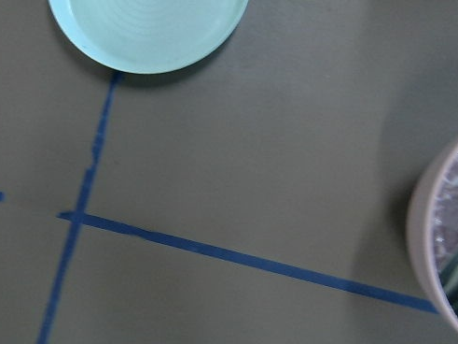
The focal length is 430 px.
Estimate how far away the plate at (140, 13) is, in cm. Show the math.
Real size ≈ 17.0 cm
Opposite edges: (53, 14), (242, 14)
Size in the image = 242 − 53 = 189 px
Depth = focal length × real size / size in the image = 430 × 17.0 / 189 = 38.7 cm
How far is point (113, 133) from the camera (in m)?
0.401
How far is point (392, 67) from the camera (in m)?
0.396
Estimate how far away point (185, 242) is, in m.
0.393
